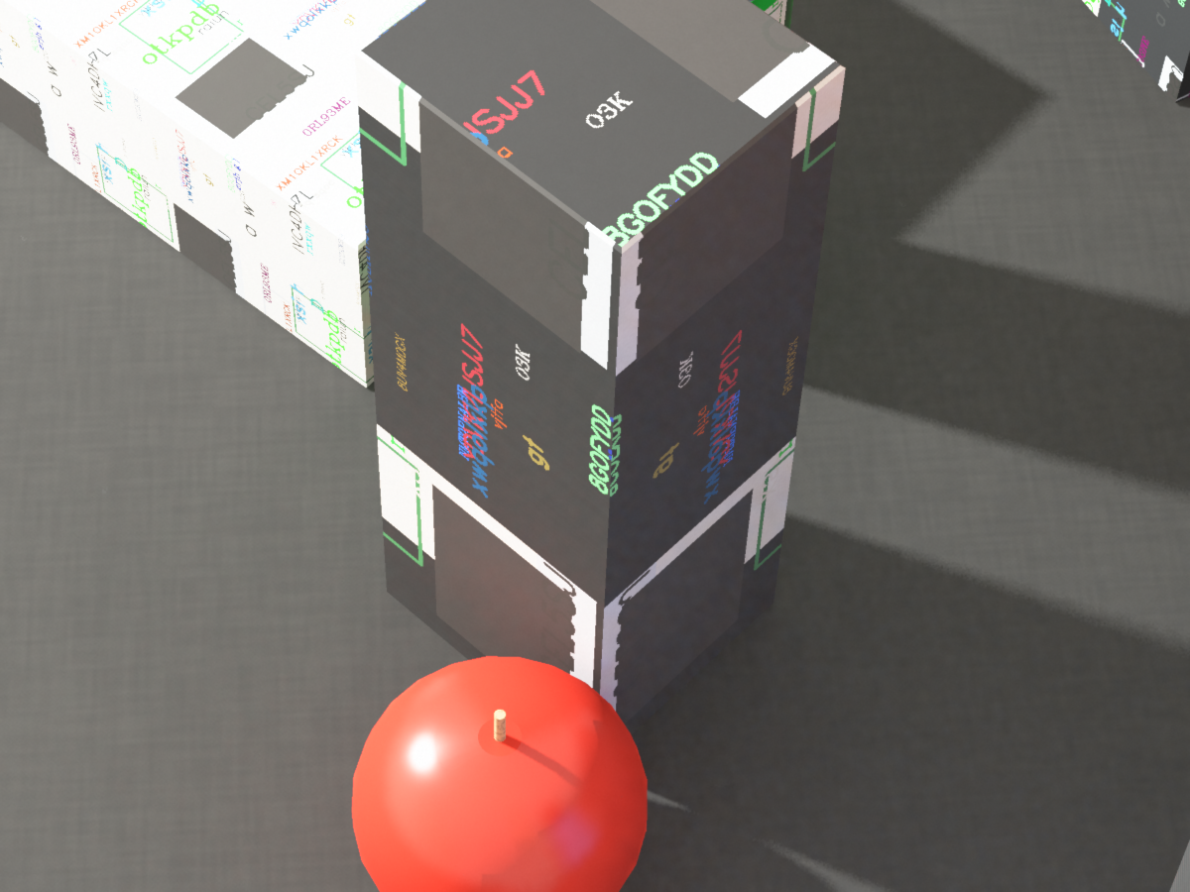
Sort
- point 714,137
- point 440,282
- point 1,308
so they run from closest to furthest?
1. point 714,137
2. point 440,282
3. point 1,308

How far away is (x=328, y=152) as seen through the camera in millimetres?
793

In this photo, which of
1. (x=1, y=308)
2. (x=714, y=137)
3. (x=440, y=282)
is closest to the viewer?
(x=714, y=137)

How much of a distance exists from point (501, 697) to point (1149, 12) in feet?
1.01

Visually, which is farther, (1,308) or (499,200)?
(1,308)

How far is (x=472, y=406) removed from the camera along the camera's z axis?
0.69m

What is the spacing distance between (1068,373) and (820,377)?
6.6cm

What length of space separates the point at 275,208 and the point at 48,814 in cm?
16.2

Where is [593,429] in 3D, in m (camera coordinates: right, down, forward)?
(0.000, -0.003, 0.649)

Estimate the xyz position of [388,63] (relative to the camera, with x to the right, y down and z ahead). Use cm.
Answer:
(-4.1, -7.6, 61.9)

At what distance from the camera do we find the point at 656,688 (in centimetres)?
76.1

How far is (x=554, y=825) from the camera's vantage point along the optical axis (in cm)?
69.0

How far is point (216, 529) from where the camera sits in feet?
2.62

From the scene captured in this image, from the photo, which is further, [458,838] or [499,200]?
[458,838]

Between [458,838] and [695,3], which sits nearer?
[695,3]

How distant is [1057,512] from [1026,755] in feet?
0.24

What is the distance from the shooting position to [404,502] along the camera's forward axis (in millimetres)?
746

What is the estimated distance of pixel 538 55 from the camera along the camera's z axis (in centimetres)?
62.2

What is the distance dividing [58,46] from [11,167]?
0.06 m

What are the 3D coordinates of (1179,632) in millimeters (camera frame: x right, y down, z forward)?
(147, 47, 789)

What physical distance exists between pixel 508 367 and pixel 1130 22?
1.001 ft

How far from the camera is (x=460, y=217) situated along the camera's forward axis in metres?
0.63

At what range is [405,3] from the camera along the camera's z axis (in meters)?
0.82
